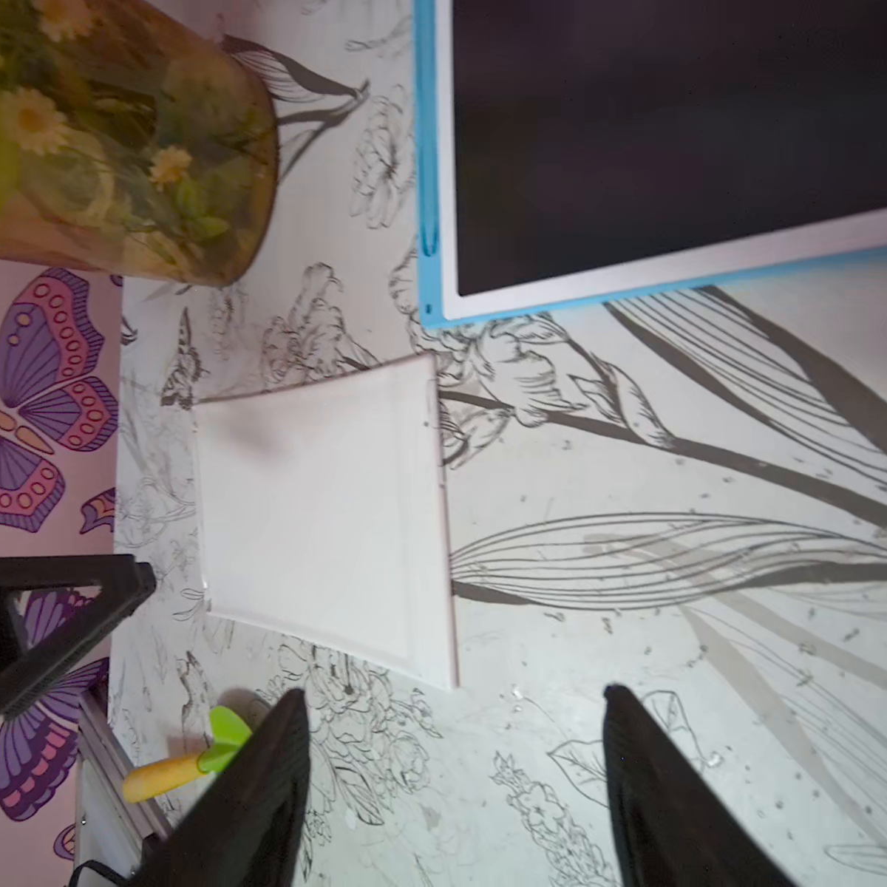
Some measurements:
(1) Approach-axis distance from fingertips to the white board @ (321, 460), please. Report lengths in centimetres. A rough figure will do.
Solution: 21 cm.
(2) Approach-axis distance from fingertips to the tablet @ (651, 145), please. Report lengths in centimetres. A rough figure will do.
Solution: 14 cm.
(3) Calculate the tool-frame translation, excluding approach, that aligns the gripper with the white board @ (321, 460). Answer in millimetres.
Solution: Left by 85 mm, down by 62 mm.
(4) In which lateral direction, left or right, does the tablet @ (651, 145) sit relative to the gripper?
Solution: Right.
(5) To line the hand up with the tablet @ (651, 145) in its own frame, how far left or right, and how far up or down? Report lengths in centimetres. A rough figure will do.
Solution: Right by 7 cm, up by 10 cm.
